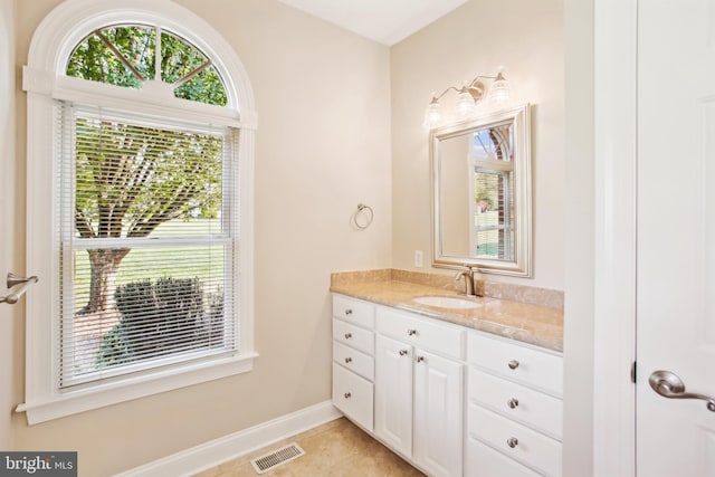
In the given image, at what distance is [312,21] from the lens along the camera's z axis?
232 cm

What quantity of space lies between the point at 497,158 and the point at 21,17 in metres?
2.33

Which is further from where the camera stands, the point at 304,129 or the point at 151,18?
the point at 304,129

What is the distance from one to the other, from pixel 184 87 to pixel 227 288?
3.74ft

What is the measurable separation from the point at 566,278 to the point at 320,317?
5.35 feet

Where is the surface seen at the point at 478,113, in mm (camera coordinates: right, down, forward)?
(716, -739, 2086)

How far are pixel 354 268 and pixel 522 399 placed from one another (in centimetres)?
143

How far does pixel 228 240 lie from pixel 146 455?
1.17m

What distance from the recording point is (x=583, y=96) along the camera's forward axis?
104cm

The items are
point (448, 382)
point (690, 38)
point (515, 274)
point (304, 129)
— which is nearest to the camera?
point (690, 38)

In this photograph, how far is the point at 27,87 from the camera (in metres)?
1.48

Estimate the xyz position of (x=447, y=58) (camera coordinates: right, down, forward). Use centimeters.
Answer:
(58, -117, 229)

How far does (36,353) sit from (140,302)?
428mm

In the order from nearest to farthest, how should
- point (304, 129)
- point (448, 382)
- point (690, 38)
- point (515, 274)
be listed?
point (690, 38)
point (448, 382)
point (515, 274)
point (304, 129)

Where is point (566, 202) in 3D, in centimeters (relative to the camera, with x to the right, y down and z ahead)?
(64, -11, 108)

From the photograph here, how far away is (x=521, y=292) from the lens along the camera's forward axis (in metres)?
1.89

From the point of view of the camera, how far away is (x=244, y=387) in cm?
209

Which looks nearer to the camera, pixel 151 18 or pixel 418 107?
pixel 151 18

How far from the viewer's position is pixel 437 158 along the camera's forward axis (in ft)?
7.72

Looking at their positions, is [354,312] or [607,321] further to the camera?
[354,312]

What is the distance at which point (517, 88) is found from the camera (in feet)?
6.26

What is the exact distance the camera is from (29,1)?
4.98 ft

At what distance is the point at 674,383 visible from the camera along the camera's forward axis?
2.95ft
